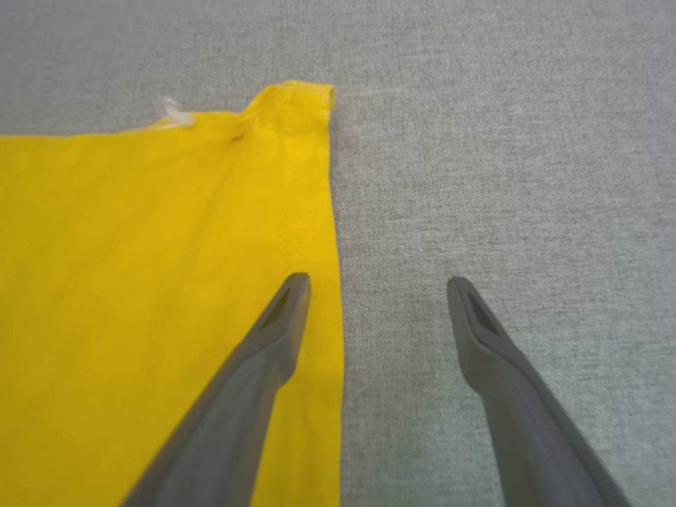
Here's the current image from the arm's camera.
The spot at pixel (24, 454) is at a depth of 0.119 meters.
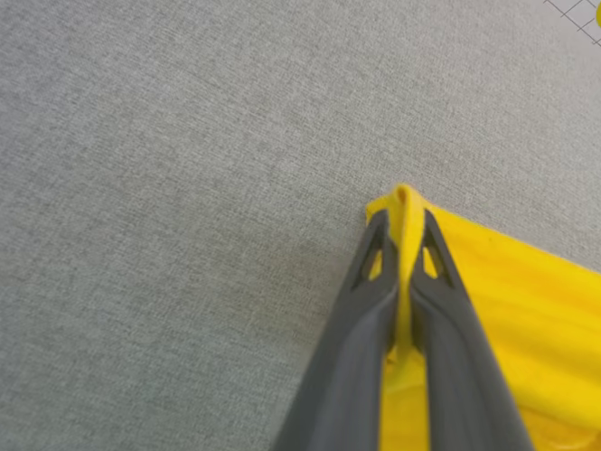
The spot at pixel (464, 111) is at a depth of 0.244 meters.
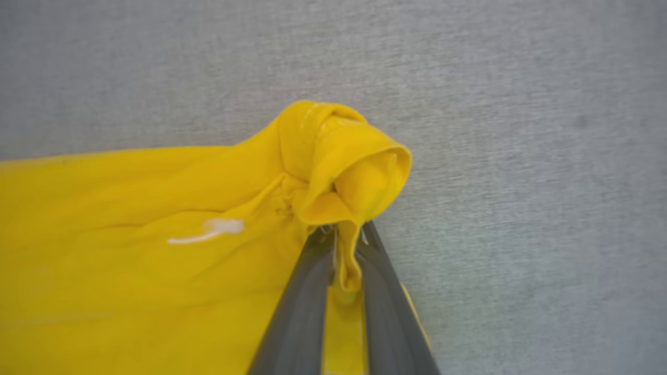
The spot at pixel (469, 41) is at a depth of 0.100 meters.
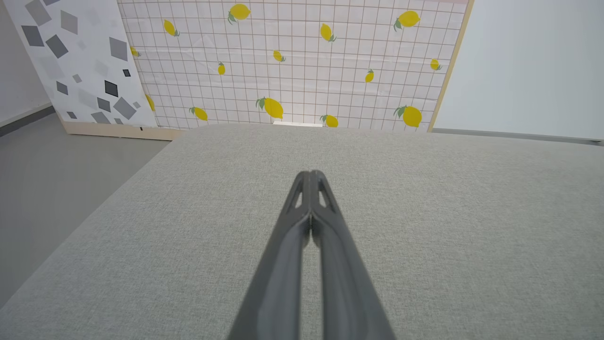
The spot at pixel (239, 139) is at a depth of 0.439 meters.
